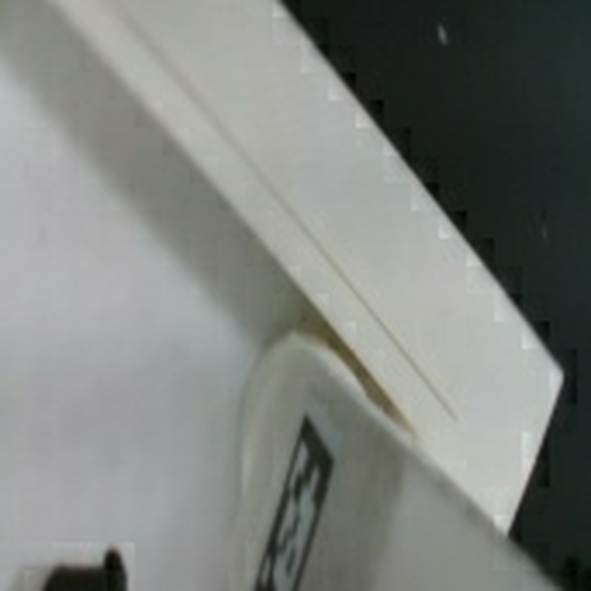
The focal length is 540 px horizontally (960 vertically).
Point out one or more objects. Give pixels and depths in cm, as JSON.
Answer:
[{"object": "leg", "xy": [364, 558], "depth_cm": 6.4}]

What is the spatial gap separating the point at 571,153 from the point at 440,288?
62 mm

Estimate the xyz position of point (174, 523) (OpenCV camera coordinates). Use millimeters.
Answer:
(-32, 35, 147)

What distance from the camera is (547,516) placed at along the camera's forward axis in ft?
0.538

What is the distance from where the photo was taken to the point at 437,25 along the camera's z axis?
15.3 centimetres

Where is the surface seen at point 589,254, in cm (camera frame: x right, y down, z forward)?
(8.7, -0.7, 16.1)

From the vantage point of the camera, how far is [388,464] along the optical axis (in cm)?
6.4

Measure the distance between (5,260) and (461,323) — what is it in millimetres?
113

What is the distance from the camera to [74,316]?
0.142 m

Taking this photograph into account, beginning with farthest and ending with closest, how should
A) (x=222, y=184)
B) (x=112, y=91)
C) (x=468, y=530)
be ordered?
(x=112, y=91), (x=222, y=184), (x=468, y=530)

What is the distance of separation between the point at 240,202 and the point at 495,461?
7.0 centimetres

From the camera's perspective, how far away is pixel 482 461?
0.129m

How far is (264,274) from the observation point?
0.146 meters

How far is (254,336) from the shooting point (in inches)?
5.77

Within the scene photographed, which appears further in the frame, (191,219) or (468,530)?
(191,219)

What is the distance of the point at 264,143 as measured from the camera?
0.120m

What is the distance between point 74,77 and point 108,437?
5.2 cm
